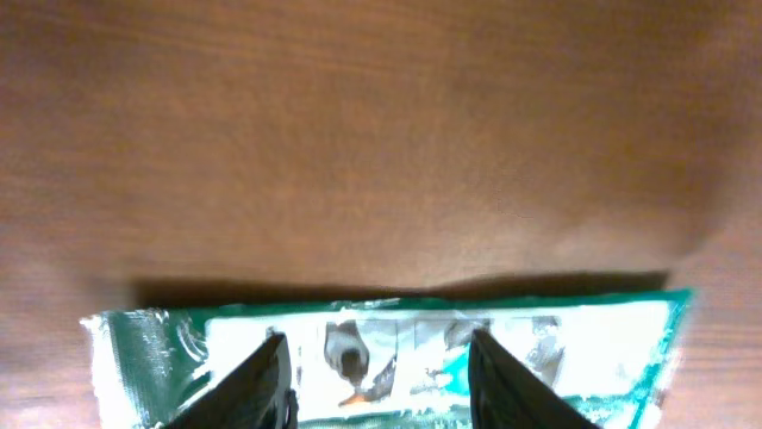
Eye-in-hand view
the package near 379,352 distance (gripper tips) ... 0.098 meters
